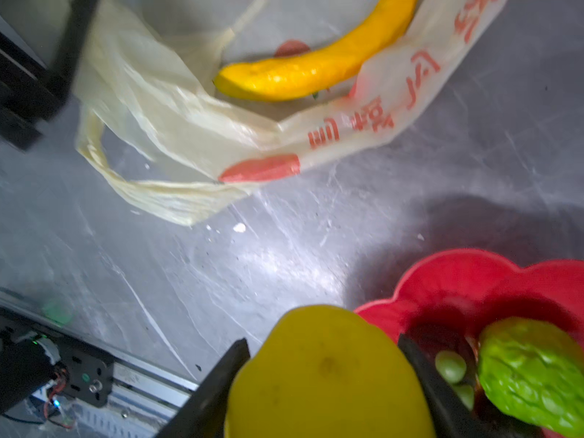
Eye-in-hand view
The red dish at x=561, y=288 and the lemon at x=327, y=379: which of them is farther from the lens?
red dish
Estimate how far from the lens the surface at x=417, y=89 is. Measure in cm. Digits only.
13.4
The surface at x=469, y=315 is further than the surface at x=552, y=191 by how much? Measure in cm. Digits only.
3.5
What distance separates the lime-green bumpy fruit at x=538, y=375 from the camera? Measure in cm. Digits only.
14.5
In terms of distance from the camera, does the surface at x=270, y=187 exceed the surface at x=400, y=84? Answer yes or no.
yes
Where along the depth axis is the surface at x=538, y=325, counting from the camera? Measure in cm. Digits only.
16.2
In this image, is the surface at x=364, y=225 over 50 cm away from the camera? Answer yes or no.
no
